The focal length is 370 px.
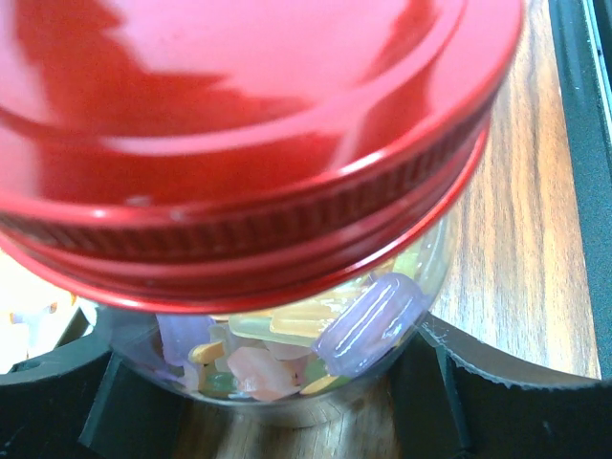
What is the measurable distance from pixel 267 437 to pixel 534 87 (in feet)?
0.773

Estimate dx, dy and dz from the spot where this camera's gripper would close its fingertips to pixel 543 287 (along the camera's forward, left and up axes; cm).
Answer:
(0.8, -10.6, 0.1)

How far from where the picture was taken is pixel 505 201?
0.589 feet

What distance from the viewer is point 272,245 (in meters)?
0.048

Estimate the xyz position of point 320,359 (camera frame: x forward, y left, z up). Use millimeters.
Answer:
(73, -2, -25)

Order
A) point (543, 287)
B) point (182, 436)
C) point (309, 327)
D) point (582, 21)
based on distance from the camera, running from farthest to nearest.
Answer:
1. point (582, 21)
2. point (543, 287)
3. point (182, 436)
4. point (309, 327)

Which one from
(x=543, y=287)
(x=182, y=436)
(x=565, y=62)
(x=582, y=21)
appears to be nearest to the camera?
(x=182, y=436)

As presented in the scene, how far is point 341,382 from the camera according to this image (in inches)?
3.07

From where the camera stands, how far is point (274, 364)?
0.074 m

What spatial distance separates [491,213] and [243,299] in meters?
0.156

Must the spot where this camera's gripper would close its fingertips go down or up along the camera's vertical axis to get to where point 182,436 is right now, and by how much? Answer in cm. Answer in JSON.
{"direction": "down", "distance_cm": 4.9}

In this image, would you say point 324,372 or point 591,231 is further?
point 591,231

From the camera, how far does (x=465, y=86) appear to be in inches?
1.82

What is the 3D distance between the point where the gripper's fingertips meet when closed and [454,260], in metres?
0.074

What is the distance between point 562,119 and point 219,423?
23.0 cm

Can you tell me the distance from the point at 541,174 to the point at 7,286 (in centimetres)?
25.4

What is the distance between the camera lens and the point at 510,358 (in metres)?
0.081

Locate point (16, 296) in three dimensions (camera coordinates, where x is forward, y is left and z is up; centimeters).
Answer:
(15.5, 12.4, -2.7)

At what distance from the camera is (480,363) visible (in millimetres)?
75

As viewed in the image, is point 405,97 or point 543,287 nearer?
point 405,97

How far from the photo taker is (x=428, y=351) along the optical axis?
0.089 metres

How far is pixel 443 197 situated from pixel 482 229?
0.127m

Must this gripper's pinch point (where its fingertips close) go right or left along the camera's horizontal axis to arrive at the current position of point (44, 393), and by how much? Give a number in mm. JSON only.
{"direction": "left", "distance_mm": 33}

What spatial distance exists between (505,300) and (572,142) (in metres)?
0.117

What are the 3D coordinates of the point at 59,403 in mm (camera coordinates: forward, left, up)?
(61, 42, -28)

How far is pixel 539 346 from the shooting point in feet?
0.473

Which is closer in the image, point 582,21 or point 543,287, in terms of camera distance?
point 543,287
